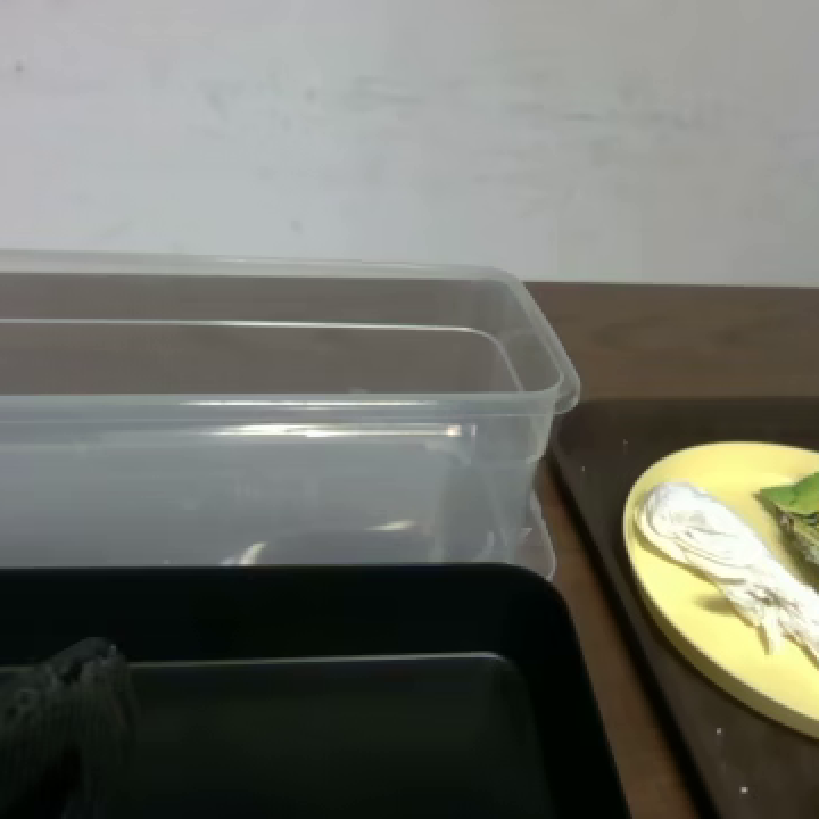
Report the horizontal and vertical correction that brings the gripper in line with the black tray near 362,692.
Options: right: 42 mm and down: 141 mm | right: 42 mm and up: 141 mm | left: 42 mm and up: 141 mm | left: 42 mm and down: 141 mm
left: 42 mm and down: 141 mm

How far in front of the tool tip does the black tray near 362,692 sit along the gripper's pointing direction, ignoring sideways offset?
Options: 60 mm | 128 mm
128 mm

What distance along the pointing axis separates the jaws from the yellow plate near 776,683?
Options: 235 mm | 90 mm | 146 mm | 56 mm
146 mm

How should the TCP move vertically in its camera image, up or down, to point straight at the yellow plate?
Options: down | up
down

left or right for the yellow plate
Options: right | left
right

